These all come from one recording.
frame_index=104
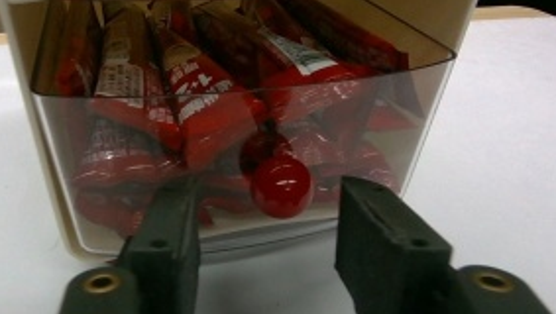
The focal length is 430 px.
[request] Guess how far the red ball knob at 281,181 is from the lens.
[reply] About 4.3 in.
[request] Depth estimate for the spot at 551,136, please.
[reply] About 10.5 in.
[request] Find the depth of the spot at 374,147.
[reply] About 5.7 in.
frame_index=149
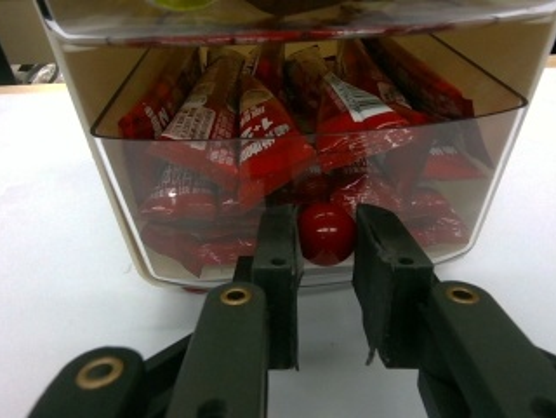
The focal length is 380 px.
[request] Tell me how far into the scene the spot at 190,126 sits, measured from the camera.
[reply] About 4.6 in.
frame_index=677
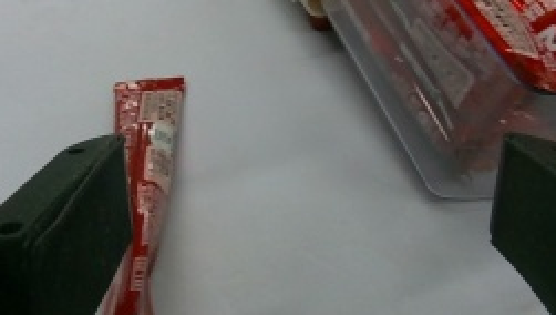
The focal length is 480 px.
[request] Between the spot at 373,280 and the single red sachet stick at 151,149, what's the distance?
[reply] About 3.1 in.
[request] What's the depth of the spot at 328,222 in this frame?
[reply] About 6.0 in.
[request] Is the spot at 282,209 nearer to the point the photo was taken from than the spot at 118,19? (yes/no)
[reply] Yes.
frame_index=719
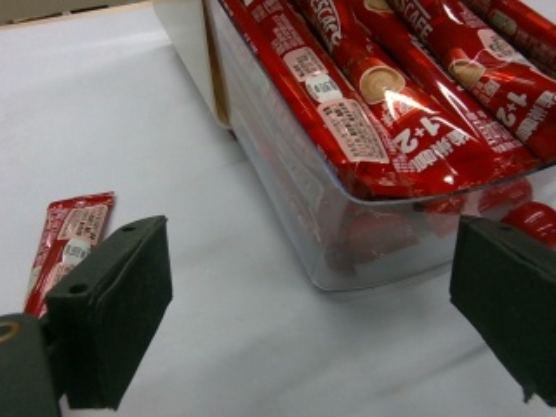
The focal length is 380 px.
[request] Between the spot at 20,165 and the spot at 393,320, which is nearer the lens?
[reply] The spot at 393,320.
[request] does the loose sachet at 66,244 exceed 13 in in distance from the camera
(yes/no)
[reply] No.
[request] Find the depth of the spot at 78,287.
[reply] About 2.6 in.
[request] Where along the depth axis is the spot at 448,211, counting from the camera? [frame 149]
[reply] About 4.9 in.
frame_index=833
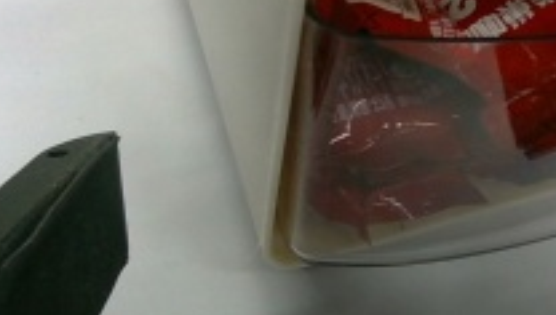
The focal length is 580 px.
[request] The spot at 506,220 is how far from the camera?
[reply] About 5.1 in.
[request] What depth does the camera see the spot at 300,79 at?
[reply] About 3.3 in.
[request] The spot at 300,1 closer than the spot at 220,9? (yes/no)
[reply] Yes.
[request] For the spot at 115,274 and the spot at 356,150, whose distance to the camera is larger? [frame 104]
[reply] The spot at 356,150.
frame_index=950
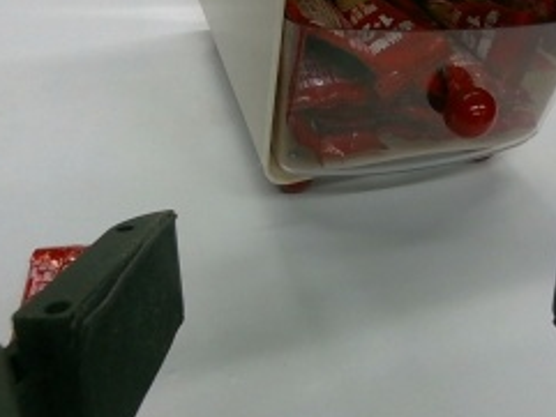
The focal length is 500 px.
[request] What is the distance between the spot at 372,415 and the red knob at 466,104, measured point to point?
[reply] About 4.0 in.
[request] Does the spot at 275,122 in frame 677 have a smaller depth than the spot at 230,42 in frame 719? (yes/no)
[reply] No.
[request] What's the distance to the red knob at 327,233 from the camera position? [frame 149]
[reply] About 3.5 in.
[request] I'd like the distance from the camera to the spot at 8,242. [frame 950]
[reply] About 7.3 in.
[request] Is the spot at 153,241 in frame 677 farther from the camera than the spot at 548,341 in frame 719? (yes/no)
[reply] Yes.
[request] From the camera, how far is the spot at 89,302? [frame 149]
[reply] About 6.4 in.
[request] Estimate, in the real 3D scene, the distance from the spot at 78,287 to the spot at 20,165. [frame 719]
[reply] About 6.4 in.
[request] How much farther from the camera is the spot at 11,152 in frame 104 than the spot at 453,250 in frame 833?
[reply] 2.7 in.
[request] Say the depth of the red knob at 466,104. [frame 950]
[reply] About 6.2 in.
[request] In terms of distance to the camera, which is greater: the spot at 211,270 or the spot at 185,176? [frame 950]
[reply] The spot at 185,176.
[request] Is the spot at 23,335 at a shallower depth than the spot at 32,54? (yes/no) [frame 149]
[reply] Yes.
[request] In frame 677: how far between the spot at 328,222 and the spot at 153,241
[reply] About 2.1 in.
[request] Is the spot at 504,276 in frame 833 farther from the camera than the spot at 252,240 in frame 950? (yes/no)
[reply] No.
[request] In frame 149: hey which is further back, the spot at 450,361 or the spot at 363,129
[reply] The spot at 363,129.
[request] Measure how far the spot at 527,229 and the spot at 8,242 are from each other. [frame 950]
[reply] About 7.9 in.
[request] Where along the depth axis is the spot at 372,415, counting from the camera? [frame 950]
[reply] About 5.9 in.
